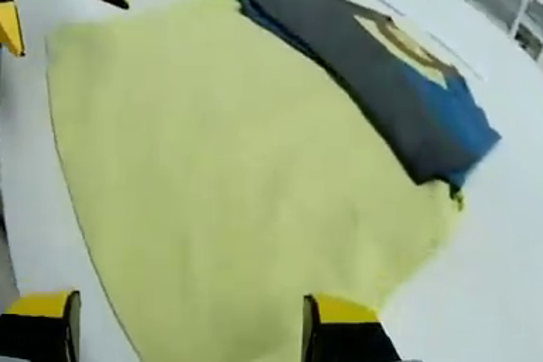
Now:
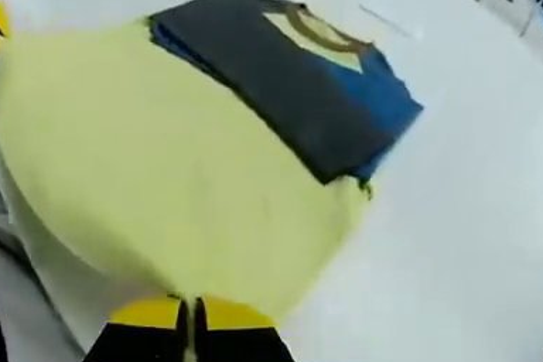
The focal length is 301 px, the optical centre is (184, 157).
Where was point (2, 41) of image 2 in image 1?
moved
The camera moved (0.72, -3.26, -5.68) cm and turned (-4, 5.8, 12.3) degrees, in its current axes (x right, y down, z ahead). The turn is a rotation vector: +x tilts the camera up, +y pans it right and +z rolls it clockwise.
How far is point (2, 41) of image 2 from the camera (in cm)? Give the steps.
Same point in image 1: it moved, so can't triangulate
Depth by eye ≈ 21.4 cm
